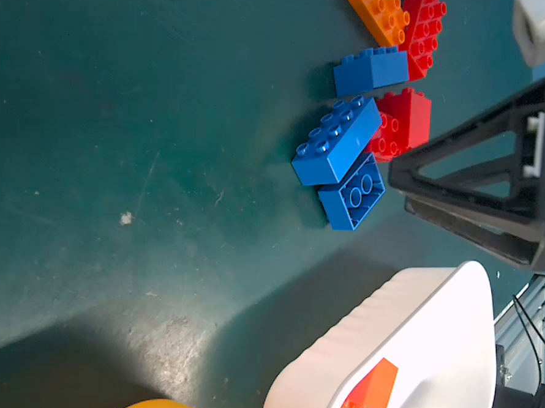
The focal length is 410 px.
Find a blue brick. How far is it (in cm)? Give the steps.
Position in the image: (338, 140)
Endpoints: (302, 183), (372, 99)
Apparent size = √((372 - 302)² + (183 - 99)²) = 109 px
Physical size ≈ 6.9 cm
Distance from the camera = focal length · physical size / apparent size = 410 · 6.9 / 109 = 26.0 cm
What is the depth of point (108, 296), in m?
0.20
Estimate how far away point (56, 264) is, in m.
0.18
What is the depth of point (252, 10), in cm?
24.1
